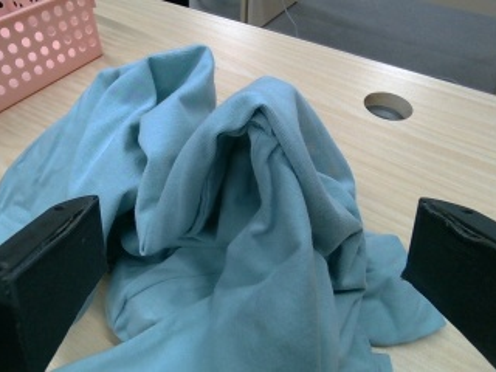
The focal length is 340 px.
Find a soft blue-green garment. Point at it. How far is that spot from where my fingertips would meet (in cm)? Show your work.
Where the fingertips would meet: at (249, 212), depth ≈ 11.2 cm
Soft blue-green garment: at (258, 287), depth ≈ 13.5 cm
Forward = object depth − fingertip depth = 13.5 − 11.2 = 2.3 cm
Right of the fingertips ≈ 0.5 cm
Down from the fingertips ≈ 3.2 cm
Total distance = √(forward² + right² + down²) = √(2.3² + 0.5² + 3.2²) = 4.0 cm
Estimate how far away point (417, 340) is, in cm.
20.4
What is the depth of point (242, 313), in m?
0.131
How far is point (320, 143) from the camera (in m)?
0.183
